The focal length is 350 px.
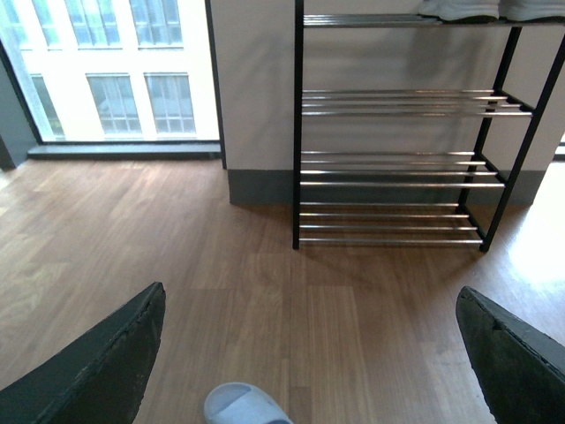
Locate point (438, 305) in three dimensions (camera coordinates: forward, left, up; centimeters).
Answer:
(77.4, -34.4, -19.8)

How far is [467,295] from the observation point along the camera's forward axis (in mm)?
95

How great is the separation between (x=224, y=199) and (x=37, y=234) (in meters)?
0.570

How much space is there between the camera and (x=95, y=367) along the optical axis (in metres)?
0.067

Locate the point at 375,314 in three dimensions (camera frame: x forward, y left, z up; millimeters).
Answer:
(759, -201, -212)

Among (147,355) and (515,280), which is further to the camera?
(515,280)

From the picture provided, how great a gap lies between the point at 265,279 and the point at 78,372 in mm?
799

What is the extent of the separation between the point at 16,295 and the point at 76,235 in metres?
0.244

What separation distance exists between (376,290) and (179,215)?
645mm

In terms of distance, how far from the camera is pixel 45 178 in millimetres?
1375

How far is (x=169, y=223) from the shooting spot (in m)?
1.078

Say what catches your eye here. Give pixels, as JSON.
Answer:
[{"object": "shoe rack", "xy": [397, 169]}]

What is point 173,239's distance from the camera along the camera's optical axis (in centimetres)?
100.1

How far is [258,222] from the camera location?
107.2 centimetres

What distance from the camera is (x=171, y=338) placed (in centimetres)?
71.1

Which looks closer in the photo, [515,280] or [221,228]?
[515,280]

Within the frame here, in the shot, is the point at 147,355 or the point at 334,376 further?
the point at 334,376

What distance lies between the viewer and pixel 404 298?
796 millimetres
